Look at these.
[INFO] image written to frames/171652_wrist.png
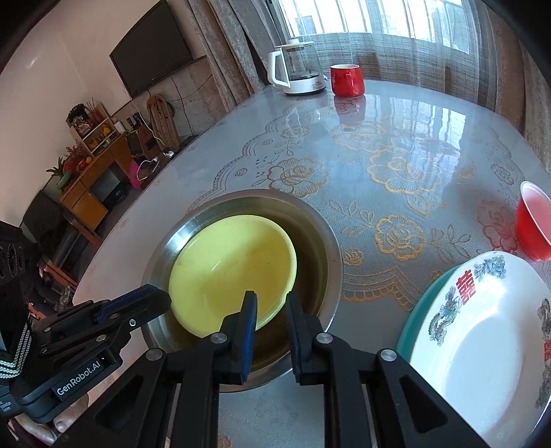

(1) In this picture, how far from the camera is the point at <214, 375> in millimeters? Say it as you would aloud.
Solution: Fifty-nine millimetres.
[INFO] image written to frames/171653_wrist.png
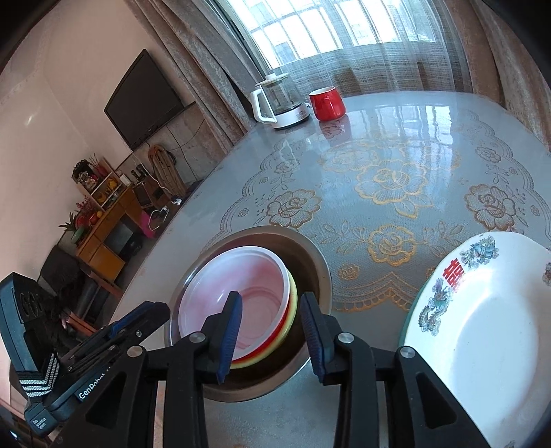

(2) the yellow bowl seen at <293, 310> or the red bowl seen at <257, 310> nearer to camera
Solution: The yellow bowl.
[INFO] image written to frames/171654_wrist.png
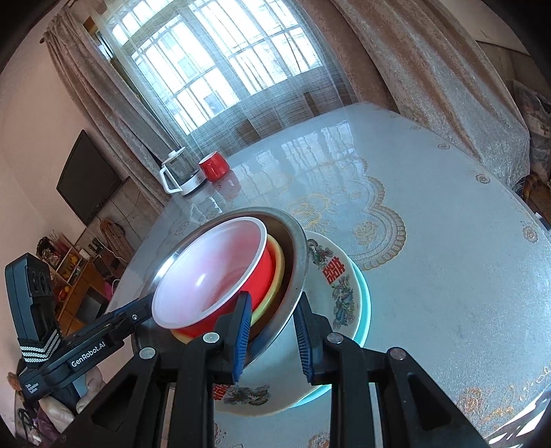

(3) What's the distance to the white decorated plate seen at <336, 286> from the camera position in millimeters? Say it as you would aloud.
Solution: One hundred seventy-one millimetres.
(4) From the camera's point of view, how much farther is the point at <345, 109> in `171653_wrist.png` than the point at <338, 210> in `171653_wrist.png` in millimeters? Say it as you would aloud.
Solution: Two hundred fifty-four millimetres.
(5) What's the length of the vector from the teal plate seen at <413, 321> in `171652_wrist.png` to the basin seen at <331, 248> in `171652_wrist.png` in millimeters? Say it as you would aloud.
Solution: Ninety-one millimetres.
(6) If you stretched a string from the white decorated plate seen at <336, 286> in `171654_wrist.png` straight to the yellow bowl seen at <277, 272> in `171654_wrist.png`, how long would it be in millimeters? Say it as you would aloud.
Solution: Sixty-six millimetres.
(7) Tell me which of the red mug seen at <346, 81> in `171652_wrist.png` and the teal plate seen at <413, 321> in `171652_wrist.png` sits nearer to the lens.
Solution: The teal plate.
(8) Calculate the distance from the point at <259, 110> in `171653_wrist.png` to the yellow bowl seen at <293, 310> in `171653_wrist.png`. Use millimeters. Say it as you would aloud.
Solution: Five hundred eighty millimetres.
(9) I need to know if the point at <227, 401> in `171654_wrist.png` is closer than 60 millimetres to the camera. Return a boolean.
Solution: False
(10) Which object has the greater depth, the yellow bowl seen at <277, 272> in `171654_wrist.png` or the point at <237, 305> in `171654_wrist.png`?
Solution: The yellow bowl seen at <277, 272> in `171654_wrist.png`.
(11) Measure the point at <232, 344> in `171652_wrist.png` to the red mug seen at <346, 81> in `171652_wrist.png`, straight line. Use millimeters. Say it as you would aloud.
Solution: Five hundred seventy-seven millimetres.
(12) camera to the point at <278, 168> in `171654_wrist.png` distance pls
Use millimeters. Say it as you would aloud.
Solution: Five hundred twenty-two millimetres.
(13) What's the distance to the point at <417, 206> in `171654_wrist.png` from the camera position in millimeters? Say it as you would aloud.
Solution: Two hundred twenty-nine millimetres.
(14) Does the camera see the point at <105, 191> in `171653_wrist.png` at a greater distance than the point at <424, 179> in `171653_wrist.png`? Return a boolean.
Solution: True
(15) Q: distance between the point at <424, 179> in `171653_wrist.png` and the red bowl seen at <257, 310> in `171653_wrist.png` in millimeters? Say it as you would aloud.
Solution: Two hundred eighty-seven millimetres.
